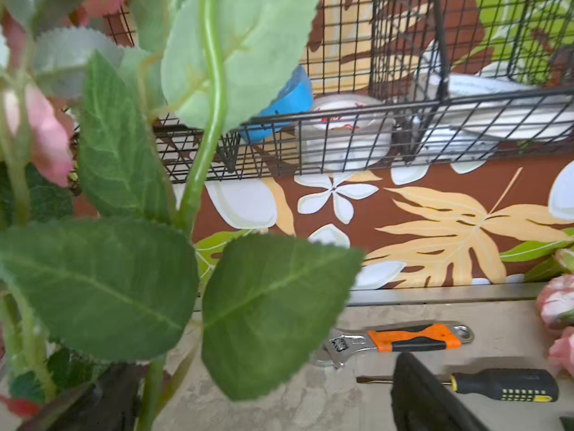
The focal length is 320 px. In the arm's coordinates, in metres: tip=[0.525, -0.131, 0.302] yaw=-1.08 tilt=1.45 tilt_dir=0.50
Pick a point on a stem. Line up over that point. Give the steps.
Stem: pixel (150, 408)
Where the gripper would land: (266, 371)
Gap right in the picture ≈ -0.034 m
Gap up in the picture ≈ -0.007 m
Picture right, in the arm's axes = (cos(yaw), sin(yaw)) = (cos(-1.08), sin(-1.08)) = (0.471, -0.882)
Picture up, in the arm's axes = (-sin(yaw), cos(yaw)) = (0.882, 0.471)
Move = gap right · picture right + gap up · picture up = -0.034 · (0.471, -0.882) + (-0.007) · (0.882, 0.471) = (-0.022, 0.027) m
Target = tip + move = (0.525, -0.131) + (-0.022, 0.027) = (0.503, -0.104) m
Length of the move = √((-0.022)² + 0.027²) = 0.035 m
Lined up already (within 0.02 m)? 0.035 ≥ 0.02, so no
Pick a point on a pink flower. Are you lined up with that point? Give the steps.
Pink flower: pixel (50, 123)
Where the gripper would land: (266, 371)
Gap right in the picture ≈ -0.052 m
Gap up in the picture ≈ 0.030 m
Picture right, in the arm's axes = (cos(yaw), sin(yaw)) = (cos(-1.08), sin(-1.08)) = (0.471, -0.882)
Picture up, in the arm's axes = (-sin(yaw), cos(yaw)) = (0.882, 0.471)
Move = gap right · picture right + gap up · picture up = -0.052 · (0.471, -0.882) + 0.030 · (0.882, 0.471) = (0.002, 0.060) m
Target = tip + move = (0.525, -0.131) + (0.002, 0.060) = (0.527, -0.071) m
Length of the move = √(0.002² + 0.060²) = 0.060 m
Lined up (within 0.02 m)? 0.060 ≥ 0.02, so no
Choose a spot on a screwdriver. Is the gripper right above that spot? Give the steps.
Screwdriver: pixel (511, 385)
Where the gripper would land: (266, 371)
Gap right in the picture ≈ 0.222 m
Gap up in the picture ≈ 0.109 m (measured parallel to the ground, though from here the point appears below the landing spot)
Picture right, in the arm's axes = (cos(yaw), sin(yaw)) = (cos(-1.08), sin(-1.08)) = (0.471, -0.882)
Picture up, in the arm's axes = (-sin(yaw), cos(yaw)) = (0.882, 0.471)
Move = gap right · picture right + gap up · picture up = 0.222 · (0.471, -0.882) + 0.109 · (0.882, 0.471) = (0.201, -0.144) m
Target = tip + move = (0.525, -0.131) + (0.201, -0.144) = (0.726, -0.275) m
Length of the move = √(0.201² + (-0.144)²) = 0.247 m
Lined up (within 0.02 m)? 0.247 ≥ 0.02, so no
